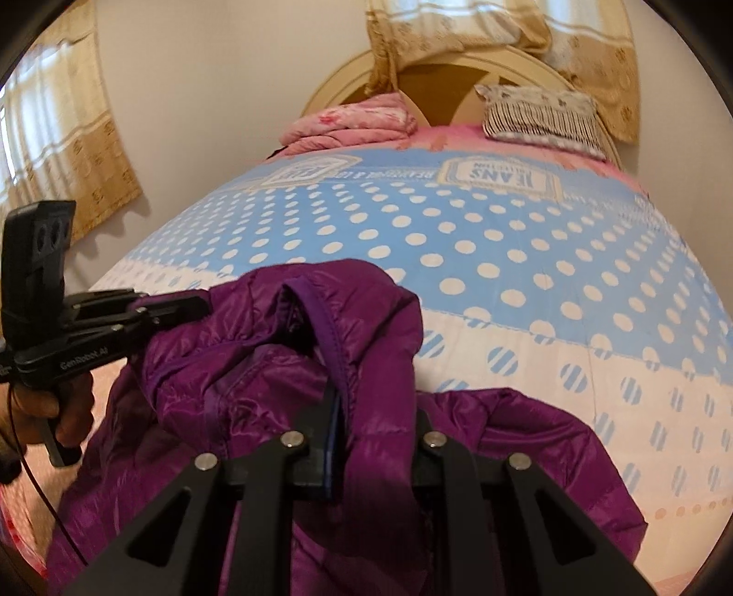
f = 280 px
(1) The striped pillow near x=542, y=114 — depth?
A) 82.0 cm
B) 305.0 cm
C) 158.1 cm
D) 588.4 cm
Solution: A) 82.0 cm
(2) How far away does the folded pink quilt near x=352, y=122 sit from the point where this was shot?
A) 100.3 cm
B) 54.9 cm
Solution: A) 100.3 cm
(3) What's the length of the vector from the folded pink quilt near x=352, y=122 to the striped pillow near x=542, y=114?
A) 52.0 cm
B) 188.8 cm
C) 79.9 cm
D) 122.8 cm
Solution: C) 79.9 cm
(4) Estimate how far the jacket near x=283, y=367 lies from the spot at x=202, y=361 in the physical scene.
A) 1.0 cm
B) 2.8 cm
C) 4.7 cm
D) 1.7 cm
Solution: C) 4.7 cm
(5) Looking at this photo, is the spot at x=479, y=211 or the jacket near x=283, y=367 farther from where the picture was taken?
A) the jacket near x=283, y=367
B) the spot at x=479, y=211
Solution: B) the spot at x=479, y=211
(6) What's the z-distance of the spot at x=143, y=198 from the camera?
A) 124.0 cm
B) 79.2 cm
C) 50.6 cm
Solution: A) 124.0 cm
